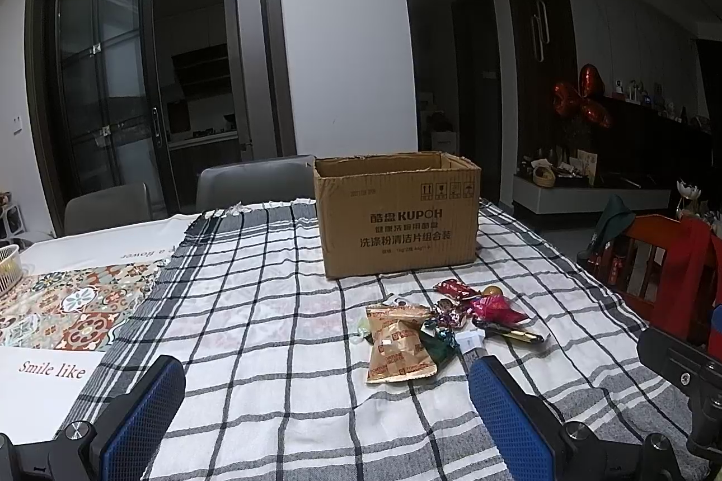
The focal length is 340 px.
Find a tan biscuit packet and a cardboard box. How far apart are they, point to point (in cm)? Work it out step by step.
Tan biscuit packet: pixel (401, 358), depth ~ 30.3 cm
Cardboard box: pixel (401, 212), depth ~ 45.3 cm
Offset in the image plane ~ 15.9 cm
Depth offset = 45.3 - 30.3 = 15.0 cm
Straight-line distance = sqrt(offset in the image plane**2 + depth offset**2) = sqrt(15.9**2 + 15.0**2) = 21.9 cm
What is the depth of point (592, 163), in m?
2.035
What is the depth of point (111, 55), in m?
1.339
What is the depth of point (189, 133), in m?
3.576
